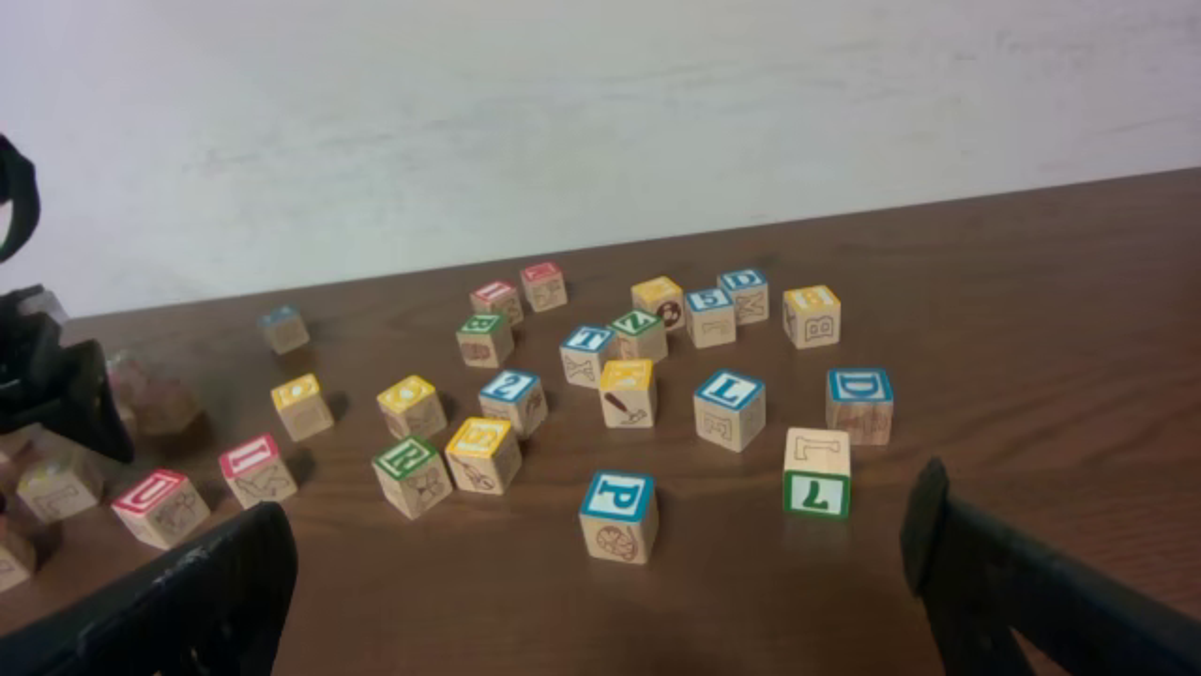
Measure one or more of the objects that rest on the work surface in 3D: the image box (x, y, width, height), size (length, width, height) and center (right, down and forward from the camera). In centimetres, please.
- wooden alphabet block: [580, 471, 79, 92]; [3.2, 2.7, 3.2]; [1.1, 8.8, 29.6] cm
- wooden alphabet block: [784, 428, 66, 90]; [2.9, 2.8, 3.2]; [10.6, 6.8, 30.2] cm

